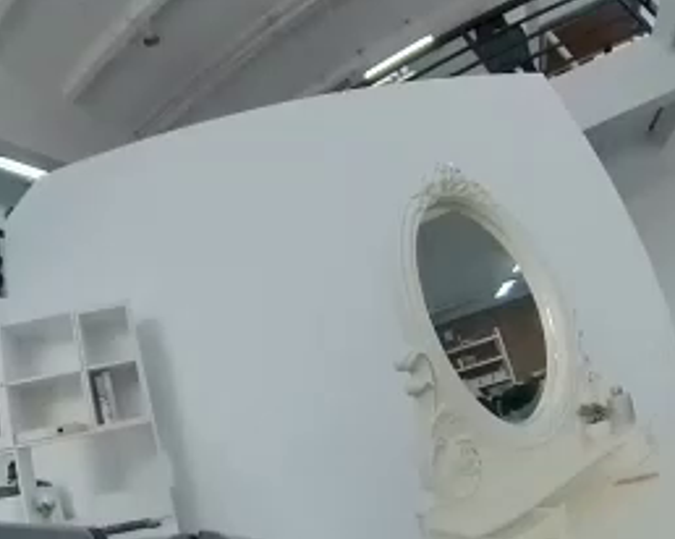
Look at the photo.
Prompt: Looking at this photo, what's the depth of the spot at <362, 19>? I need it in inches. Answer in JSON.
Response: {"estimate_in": 224.5}

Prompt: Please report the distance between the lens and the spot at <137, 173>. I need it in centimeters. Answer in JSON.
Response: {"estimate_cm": 236.3}

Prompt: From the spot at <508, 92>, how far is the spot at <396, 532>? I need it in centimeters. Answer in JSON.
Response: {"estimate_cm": 172.8}

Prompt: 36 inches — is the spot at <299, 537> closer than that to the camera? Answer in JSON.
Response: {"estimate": false}

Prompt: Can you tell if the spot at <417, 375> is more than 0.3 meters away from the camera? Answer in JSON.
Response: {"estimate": true}

